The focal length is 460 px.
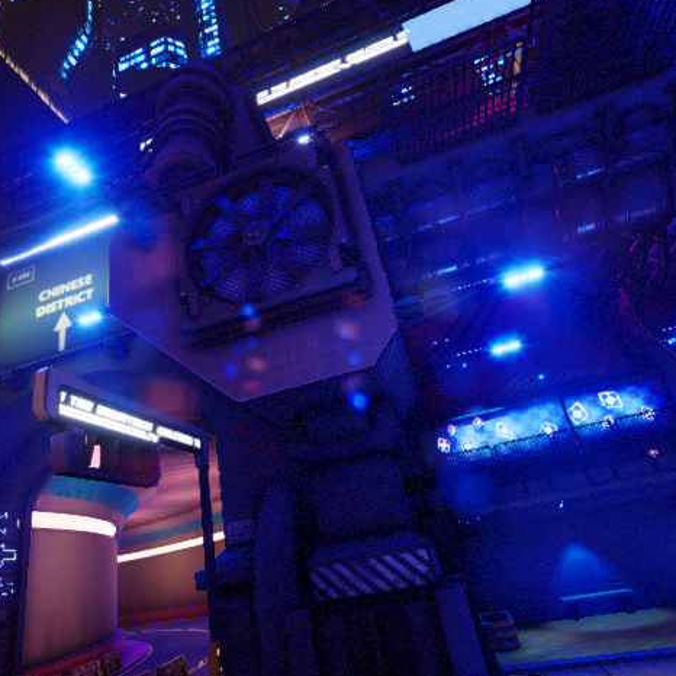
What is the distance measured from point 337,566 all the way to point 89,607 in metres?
23.5

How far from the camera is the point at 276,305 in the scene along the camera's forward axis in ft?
32.4

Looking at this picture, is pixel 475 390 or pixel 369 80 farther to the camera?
pixel 369 80

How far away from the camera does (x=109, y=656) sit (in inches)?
948

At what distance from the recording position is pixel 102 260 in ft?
62.6

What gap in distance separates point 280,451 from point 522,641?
10549 mm

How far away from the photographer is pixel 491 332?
101 feet

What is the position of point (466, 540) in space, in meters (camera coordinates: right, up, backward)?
(5.42, -8.71, -20.34)

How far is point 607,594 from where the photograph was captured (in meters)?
18.2

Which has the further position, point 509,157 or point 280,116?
point 280,116

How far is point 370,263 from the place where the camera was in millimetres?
10753

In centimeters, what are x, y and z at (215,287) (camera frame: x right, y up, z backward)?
(-299, 121, -1097)

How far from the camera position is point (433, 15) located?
4048cm

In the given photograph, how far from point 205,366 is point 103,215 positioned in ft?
49.2

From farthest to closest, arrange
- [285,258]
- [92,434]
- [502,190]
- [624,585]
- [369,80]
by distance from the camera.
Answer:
[369,80] > [624,585] > [502,190] > [285,258] > [92,434]

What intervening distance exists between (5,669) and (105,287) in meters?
17.1

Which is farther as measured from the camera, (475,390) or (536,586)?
(475,390)

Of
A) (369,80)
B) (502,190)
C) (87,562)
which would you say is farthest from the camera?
(369,80)

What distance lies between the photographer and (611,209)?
1225cm

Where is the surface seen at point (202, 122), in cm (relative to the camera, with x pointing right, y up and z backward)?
(-531, 833, -1774)

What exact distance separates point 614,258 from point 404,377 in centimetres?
1581

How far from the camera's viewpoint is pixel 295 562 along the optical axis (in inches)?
486

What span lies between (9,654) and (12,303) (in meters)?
15.5
